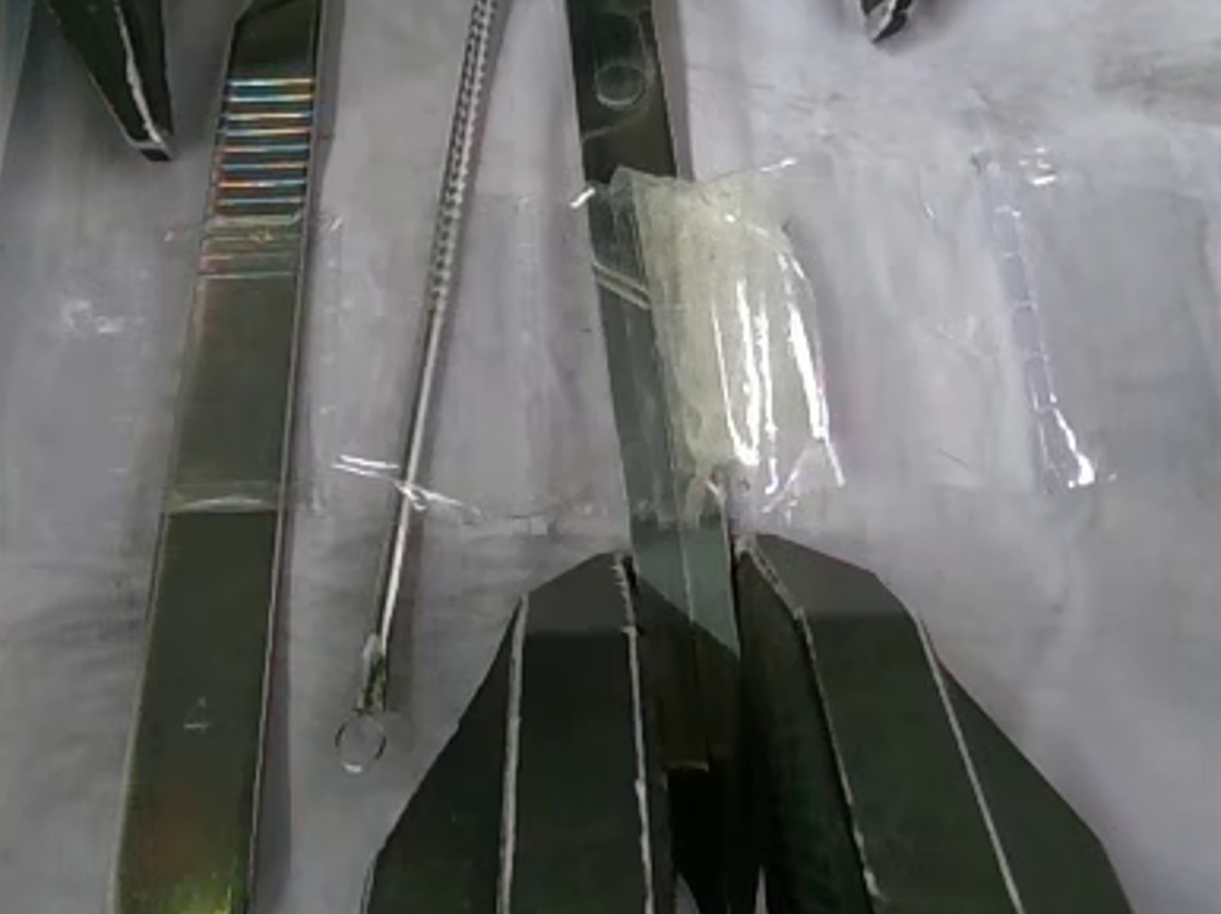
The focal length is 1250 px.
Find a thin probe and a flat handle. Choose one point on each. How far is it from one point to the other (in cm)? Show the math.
Thin probe: at (444, 235), depth ≈ 11.7 cm
Flat handle: at (223, 491), depth ≈ 10.8 cm
Difference across the image ≈ 3.0 cm
Depth difference = 11.7 - 10.8 = 0.9 cm
Total distance = √(difference across the image² + depth difference²) = √(3.0² + 0.9²) = 3.1 cm
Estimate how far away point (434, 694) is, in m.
0.103
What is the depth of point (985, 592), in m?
0.105
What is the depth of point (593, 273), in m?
0.115
